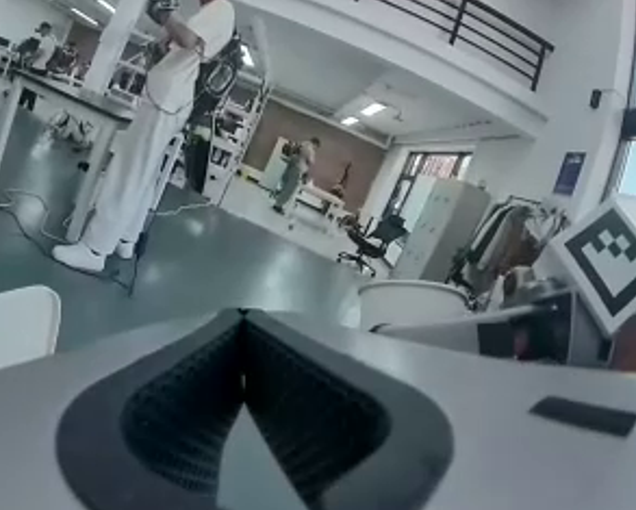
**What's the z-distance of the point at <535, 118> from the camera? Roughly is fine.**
136 inches or so.

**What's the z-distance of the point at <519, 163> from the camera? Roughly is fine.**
145 inches or so.

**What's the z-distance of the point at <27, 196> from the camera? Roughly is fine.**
56 inches or so.

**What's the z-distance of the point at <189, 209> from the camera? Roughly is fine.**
115 inches or so.

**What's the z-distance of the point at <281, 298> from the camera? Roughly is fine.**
88 inches or so.

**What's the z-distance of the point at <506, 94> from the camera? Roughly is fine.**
130 inches or so.

